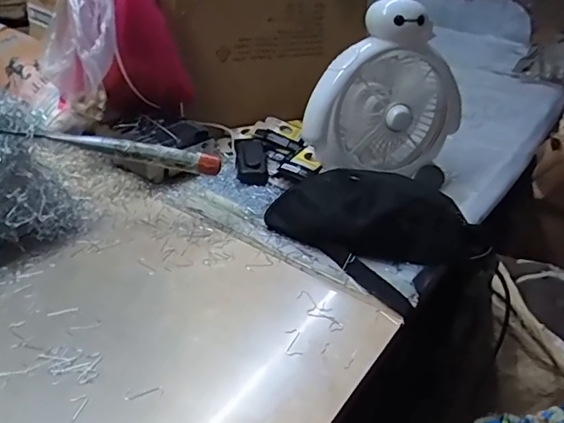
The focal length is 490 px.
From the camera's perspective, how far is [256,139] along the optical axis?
2.890 ft

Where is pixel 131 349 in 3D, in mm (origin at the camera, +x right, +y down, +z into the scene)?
(-156, 143, 511)

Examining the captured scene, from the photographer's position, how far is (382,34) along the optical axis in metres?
0.702

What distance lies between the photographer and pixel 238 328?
1.779 feet

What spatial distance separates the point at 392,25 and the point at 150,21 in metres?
0.363

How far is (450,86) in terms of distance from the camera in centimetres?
75.7

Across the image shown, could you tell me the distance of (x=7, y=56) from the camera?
0.899 metres

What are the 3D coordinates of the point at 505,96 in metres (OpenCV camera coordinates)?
(0.546, -0.281, 1.213)

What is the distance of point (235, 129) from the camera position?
0.924 metres

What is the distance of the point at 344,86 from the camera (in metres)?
0.730

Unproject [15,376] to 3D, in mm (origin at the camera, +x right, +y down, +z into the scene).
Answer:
(-257, 159, 475)

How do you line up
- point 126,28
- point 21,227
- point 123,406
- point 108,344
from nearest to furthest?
point 123,406 < point 108,344 < point 21,227 < point 126,28

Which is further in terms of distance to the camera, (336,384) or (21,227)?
(21,227)

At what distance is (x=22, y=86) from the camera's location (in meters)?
0.871

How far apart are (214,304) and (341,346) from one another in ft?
0.499

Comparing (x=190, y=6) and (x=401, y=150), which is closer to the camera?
(x=190, y=6)

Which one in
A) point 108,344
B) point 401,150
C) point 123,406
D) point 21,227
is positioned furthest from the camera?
point 401,150

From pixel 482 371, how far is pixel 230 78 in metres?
0.677

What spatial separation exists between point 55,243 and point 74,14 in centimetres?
30.6

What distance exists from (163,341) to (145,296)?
0.075m

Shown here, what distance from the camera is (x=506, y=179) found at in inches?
34.27

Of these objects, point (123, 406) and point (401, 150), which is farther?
point (401, 150)

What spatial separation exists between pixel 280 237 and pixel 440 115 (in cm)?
34.0
